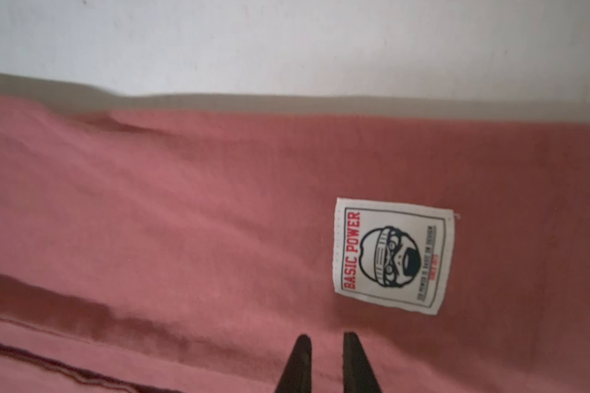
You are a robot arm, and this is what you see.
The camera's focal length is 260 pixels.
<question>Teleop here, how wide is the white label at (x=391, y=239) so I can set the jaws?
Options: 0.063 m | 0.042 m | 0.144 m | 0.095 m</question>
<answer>0.042 m</answer>
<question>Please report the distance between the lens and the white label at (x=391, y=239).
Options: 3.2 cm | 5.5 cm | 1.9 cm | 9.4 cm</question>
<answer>9.4 cm</answer>
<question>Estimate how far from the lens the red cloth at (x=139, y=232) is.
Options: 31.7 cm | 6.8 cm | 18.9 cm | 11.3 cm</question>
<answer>11.3 cm</answer>
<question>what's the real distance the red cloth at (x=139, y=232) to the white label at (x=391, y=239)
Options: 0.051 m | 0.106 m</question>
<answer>0.106 m</answer>
